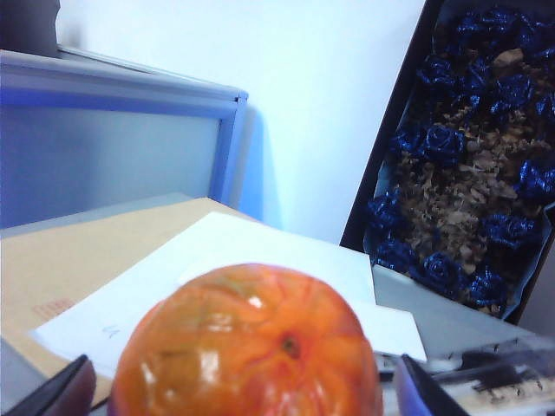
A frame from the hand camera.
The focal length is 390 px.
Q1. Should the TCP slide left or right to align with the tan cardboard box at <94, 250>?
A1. left

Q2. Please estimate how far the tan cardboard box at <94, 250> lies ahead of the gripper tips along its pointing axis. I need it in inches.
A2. about 5.5 inches

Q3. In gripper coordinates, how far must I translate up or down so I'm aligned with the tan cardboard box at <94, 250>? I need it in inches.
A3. 3.0 inches down

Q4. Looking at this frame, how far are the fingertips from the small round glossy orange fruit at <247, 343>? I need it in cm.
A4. about 0.6 centimeters

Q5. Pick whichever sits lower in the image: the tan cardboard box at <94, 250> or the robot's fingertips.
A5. the robot's fingertips

